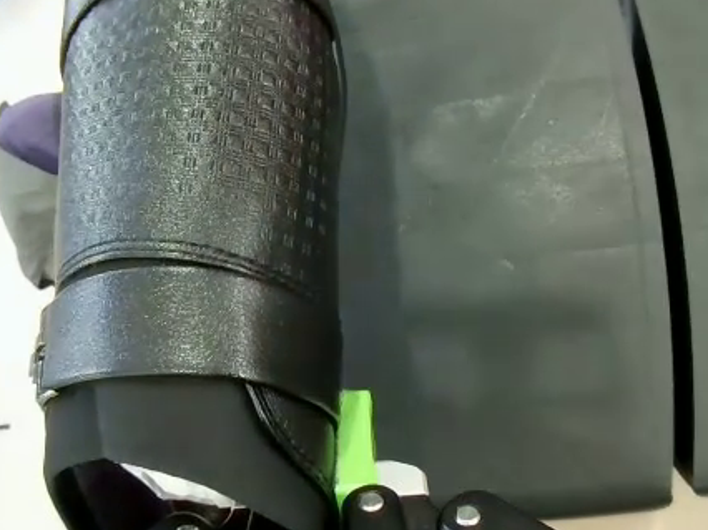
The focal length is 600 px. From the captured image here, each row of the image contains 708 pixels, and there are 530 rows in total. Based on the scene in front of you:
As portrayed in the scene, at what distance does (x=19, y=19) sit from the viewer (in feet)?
6.534

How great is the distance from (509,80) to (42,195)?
639mm

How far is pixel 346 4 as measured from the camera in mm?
256

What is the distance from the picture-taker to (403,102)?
0.819ft

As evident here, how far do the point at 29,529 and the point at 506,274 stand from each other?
1754mm

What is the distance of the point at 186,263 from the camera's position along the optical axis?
0.345ft

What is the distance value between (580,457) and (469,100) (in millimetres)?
156

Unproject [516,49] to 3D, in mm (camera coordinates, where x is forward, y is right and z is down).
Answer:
(234, 68, -89)

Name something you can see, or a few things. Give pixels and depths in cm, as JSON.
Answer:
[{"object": "shoe", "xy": [200, 188], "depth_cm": 10.9}]

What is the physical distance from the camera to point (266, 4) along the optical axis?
0.121 m

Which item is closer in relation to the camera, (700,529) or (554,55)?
(554,55)

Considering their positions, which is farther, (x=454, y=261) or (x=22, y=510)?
(x=22, y=510)

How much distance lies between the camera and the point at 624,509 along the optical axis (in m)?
0.226

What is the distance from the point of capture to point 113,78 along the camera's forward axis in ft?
0.374

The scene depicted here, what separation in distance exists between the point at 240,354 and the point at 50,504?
1.711m

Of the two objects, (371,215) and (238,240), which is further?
(371,215)

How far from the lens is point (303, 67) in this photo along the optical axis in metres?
0.125

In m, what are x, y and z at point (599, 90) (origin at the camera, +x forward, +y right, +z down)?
(0.225, 0.100, -0.070)
